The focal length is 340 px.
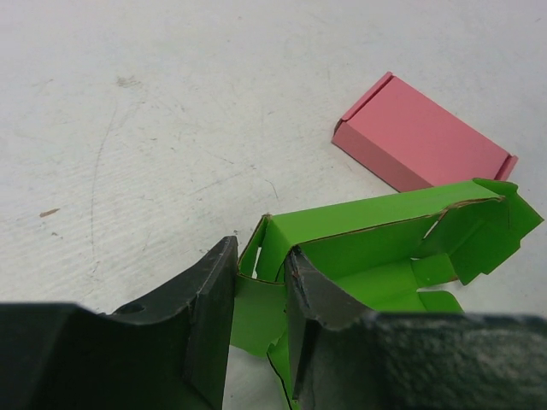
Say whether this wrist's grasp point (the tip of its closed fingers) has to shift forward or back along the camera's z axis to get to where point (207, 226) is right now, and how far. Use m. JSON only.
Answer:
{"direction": "forward", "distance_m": 0.088}

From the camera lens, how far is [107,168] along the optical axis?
248mm

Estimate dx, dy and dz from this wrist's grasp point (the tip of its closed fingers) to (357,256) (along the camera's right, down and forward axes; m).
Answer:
(0.056, 0.011, 0.050)

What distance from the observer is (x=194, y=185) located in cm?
25.1

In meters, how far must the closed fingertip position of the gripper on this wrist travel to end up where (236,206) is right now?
0.102

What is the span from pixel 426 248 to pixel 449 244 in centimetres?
1.5

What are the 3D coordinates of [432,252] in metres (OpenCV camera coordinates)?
(0.110, 0.030, 0.229)

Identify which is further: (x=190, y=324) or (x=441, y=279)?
(x=441, y=279)

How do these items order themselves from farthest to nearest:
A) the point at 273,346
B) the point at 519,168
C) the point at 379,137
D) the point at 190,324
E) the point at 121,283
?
the point at 519,168
the point at 379,137
the point at 121,283
the point at 273,346
the point at 190,324

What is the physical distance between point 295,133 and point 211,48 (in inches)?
4.88

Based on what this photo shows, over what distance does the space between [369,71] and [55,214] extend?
0.304 m

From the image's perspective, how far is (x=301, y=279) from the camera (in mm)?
96

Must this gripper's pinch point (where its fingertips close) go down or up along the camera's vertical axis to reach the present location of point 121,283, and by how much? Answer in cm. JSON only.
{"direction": "down", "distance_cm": 3.0}

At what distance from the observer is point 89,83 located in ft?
0.924

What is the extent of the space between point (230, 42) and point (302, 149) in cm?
14.1

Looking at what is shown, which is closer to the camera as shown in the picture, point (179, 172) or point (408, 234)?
point (408, 234)

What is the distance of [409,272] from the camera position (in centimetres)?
23.0

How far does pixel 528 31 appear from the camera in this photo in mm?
409

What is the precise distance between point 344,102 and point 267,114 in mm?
74

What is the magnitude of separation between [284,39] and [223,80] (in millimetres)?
88

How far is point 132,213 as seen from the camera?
0.769 feet

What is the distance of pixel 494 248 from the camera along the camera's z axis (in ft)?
0.665

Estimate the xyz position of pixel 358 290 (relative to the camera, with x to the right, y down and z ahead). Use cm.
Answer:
(5.6, 5.3, 21.7)

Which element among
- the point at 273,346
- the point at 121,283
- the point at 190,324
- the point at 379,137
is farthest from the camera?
the point at 379,137

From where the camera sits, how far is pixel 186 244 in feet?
0.753

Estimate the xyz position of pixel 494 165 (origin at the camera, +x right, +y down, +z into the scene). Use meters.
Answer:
(0.179, -0.035, 0.267)
